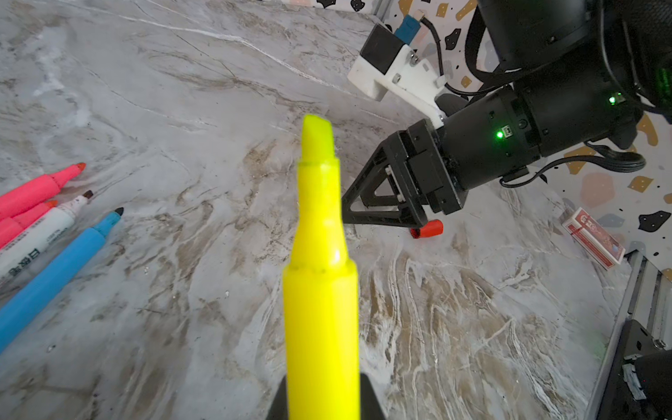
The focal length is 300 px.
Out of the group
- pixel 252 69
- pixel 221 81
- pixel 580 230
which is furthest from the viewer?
pixel 580 230

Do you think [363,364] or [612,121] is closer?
[612,121]

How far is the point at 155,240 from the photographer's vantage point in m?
0.23

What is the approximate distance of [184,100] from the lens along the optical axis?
1.078 ft

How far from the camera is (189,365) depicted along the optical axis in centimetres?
19.3

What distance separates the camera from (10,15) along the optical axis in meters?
0.30

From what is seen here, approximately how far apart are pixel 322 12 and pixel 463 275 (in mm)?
548

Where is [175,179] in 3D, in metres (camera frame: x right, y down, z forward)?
(-0.143, -0.025, 0.268)

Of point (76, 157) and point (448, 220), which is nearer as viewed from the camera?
point (76, 157)

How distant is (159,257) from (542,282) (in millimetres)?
436

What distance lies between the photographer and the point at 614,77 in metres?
0.17

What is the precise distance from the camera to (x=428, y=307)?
11.71 inches

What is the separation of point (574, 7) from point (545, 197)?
0.45 m

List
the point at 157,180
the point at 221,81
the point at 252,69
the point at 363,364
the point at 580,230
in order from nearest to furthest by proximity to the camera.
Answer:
the point at 363,364 < the point at 157,180 < the point at 221,81 < the point at 252,69 < the point at 580,230

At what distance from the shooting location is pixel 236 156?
311 mm

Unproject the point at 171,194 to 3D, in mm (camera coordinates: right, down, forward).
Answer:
(-141, -11, 257)

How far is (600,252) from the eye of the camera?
18.66 inches

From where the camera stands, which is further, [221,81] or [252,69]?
[252,69]

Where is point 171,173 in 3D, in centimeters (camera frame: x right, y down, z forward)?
(-14.8, -3.0, 27.0)

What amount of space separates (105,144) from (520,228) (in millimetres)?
512

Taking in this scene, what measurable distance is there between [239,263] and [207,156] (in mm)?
112

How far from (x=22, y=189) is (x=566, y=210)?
0.70 meters

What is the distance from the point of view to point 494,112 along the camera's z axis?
0.691 feet
